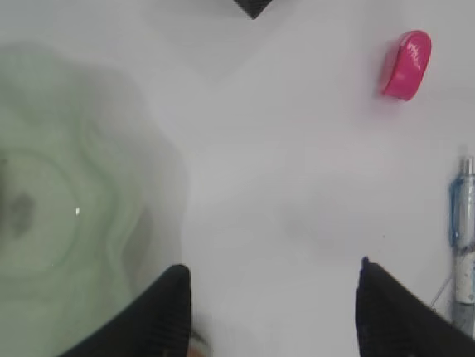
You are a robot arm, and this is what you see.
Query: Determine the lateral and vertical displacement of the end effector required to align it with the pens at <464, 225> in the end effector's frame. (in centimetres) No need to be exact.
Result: To center the pens at <464, 225> on the tool axis, the gripper moves 13 centimetres to the right and 5 centimetres down.
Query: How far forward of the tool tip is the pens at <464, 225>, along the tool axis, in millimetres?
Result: 139 millimetres or so.
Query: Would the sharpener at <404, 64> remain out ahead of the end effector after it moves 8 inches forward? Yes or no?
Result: no
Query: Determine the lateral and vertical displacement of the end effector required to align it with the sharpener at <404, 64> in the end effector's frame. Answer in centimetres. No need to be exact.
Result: Move the gripper 8 centimetres to the right and 5 centimetres up.
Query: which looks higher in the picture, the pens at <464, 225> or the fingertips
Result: The pens at <464, 225> is higher in the picture.
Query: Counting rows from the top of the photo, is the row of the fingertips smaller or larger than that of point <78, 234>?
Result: The row number is larger for the fingertips.
